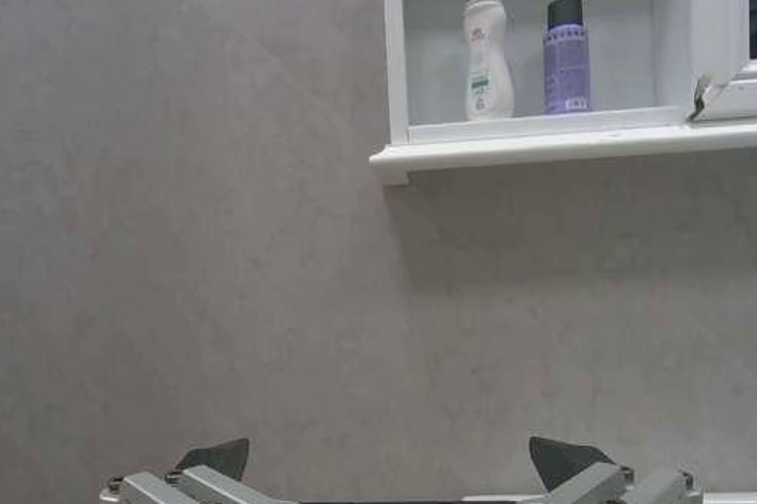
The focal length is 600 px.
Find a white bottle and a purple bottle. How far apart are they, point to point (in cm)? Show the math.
White bottle: pixel (485, 20), depth ~ 57.8 cm
Purple bottle: pixel (566, 42), depth ~ 58.9 cm
Gap in the image plane ~ 8.4 cm
Depth gap = 58.9 - 57.8 = 1.1 cm
Distance = sqrt(gap in the image plane**2 + depth gap**2) = sqrt(8.4**2 + 1.1**2) = 8.5 cm
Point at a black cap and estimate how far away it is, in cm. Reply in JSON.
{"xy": [563, 11], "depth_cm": 59.2}
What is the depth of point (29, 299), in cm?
75.4
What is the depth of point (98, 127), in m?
0.724
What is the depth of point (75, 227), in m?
0.738
